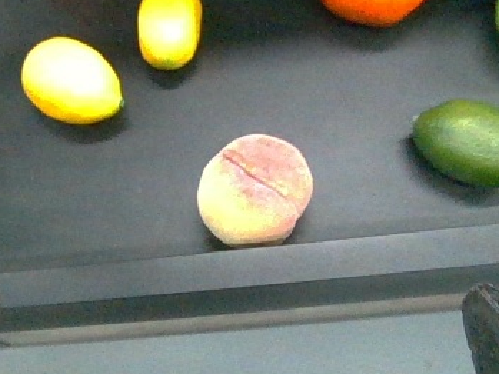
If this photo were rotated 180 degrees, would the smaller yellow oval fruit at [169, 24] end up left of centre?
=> no
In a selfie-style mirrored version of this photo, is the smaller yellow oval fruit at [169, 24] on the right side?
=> yes
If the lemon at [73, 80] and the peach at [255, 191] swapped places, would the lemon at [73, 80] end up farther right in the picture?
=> yes
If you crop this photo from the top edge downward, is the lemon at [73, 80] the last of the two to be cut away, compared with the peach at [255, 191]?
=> no
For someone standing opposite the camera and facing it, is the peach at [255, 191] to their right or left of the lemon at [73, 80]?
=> left
